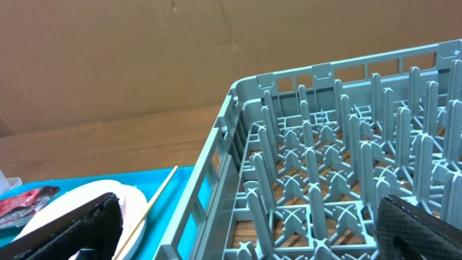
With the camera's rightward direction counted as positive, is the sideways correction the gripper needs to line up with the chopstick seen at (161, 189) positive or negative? Negative.
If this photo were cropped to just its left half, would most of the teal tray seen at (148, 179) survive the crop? Yes.
